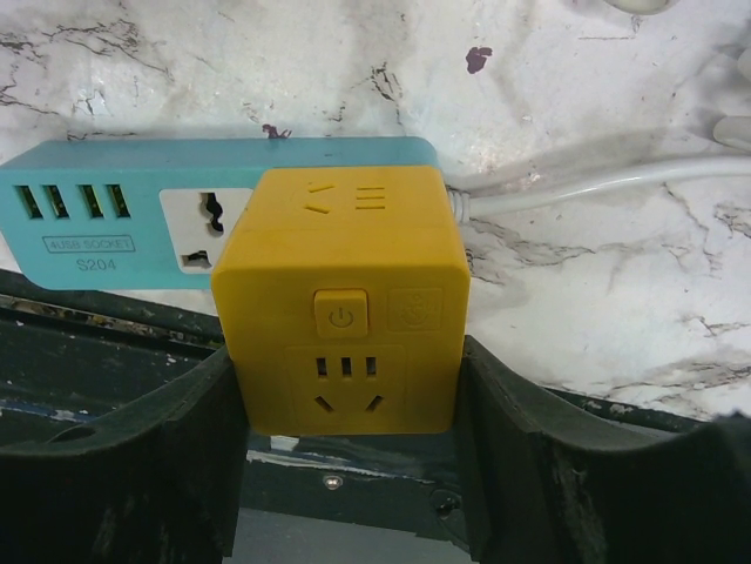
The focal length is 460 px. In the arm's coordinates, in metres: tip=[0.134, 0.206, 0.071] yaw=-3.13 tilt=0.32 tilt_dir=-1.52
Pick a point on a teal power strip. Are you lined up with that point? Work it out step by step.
Teal power strip: at (85, 212)
Going straight down, the gripper lands at: (361, 345)
Error right in the picture ≈ -0.097 m
Error up in the picture ≈ 0.034 m
Picture right, in the arm's axes = (cos(yaw), sin(yaw)) = (cos(-3.13), sin(-3.13)) = (-1.000, -0.012)
Picture up, in the arm's axes = (-sin(yaw), cos(yaw)) = (0.012, -1.000)
Move = error right × picture right + error up × picture up = -0.097 × (-1.000, -0.012) + 0.034 × (0.012, -1.000) = (0.097, -0.033) m
Target = tip + move = (0.134, 0.206) + (0.097, -0.033) = (0.231, 0.173) m
Distance to move = √(0.097² + (-0.033)²) = 0.102 m
Lined up (within 0.02 m)? 0.102 ≥ 0.02, so no
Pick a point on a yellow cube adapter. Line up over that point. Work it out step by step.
Yellow cube adapter: at (340, 281)
Going straight down, the gripper lands at: (361, 345)
Error right in the picture ≈ -0.002 m
Error up in the picture ≈ 0.041 m
Picture right, in the arm's axes = (cos(yaw), sin(yaw)) = (cos(-3.13), sin(-3.13)) = (-1.000, -0.012)
Picture up, in the arm's axes = (-sin(yaw), cos(yaw)) = (0.012, -1.000)
Move = error right × picture right + error up × picture up = -0.002 × (-1.000, -0.012) + 0.041 × (0.012, -1.000) = (0.002, -0.041) m
Target = tip + move = (0.134, 0.206) + (0.002, -0.041) = (0.136, 0.165) m
Distance to move = √(0.002² + (-0.041)²) = 0.041 m
Lined up before moving (within 0.02 m)? 0.041 ≥ 0.02, so no
